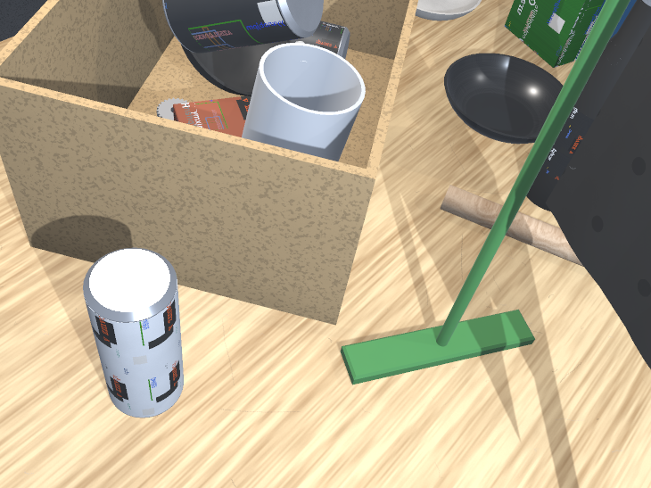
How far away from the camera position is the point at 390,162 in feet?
2.224

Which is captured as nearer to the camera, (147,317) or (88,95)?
(147,317)

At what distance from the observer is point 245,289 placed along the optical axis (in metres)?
0.537

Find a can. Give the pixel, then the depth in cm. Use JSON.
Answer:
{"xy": [136, 329], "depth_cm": 38.5}

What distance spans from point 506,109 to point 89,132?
1.575 ft

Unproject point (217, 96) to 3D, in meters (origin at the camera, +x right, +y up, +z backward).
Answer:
(-0.113, 0.153, -0.701)

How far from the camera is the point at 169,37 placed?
0.743 m

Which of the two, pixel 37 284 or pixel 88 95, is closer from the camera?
pixel 37 284

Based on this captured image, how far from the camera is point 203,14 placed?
0.519 meters

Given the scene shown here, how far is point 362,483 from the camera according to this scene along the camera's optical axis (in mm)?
469

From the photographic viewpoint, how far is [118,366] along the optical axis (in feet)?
1.372

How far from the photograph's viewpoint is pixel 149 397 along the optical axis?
1.482 feet

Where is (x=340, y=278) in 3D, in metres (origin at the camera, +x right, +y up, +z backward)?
(0.011, -0.026, -0.500)

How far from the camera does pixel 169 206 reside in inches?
18.88

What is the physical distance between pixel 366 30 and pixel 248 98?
0.726ft

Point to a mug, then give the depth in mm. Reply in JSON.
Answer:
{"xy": [308, 88], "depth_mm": 546}

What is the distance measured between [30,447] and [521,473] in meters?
0.345

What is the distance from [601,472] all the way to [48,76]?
19.88 inches

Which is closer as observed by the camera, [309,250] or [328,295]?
[309,250]

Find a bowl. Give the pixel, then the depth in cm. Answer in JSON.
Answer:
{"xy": [501, 95], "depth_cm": 76.6}
